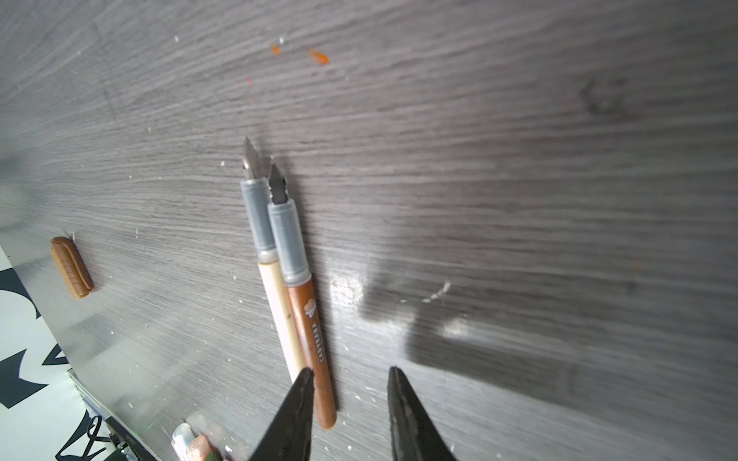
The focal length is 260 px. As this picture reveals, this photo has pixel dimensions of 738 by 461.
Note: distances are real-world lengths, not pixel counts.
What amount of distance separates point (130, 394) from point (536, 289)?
52.9 cm

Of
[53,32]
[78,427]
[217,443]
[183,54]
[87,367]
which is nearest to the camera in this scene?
[183,54]

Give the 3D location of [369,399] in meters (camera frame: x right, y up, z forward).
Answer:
(0.006, -0.073, 0.121)

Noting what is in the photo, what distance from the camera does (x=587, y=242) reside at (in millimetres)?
64

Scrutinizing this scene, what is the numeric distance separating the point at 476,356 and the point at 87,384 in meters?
0.848

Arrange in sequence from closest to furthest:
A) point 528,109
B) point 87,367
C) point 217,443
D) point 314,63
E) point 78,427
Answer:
1. point 528,109
2. point 314,63
3. point 217,443
4. point 87,367
5. point 78,427

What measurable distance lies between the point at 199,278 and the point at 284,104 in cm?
12.2

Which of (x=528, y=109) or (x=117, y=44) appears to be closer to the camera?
(x=528, y=109)

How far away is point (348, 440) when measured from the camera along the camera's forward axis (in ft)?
0.462

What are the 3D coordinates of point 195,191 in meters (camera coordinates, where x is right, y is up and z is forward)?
(-0.083, 0.020, 0.132)

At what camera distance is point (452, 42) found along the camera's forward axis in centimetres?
6.3

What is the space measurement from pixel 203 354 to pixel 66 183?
0.597 ft

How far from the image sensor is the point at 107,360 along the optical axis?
0.381 m

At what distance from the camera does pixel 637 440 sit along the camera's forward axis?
0.239 feet

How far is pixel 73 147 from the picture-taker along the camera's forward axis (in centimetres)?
18.7

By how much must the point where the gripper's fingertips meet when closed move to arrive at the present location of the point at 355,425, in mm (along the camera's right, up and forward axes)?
(-2, -43, 38)

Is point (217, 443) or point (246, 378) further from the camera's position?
point (217, 443)

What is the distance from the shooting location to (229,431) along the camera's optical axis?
0.749 ft

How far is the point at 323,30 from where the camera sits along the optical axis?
7.7cm

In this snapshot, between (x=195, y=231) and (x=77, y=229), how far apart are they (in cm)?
20.3

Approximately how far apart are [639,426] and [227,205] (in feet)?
0.533

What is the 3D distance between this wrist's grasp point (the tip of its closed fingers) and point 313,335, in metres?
0.028

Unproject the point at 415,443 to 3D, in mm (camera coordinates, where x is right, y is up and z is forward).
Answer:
(14, -48, 63)

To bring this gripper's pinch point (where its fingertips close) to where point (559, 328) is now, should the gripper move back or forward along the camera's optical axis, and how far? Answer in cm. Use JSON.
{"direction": "back", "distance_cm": 2.2}

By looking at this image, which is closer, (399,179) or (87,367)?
(399,179)

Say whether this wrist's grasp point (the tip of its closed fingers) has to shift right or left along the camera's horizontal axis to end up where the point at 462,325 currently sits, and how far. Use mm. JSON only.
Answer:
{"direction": "right", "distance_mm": 35}

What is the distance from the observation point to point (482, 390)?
9.2cm
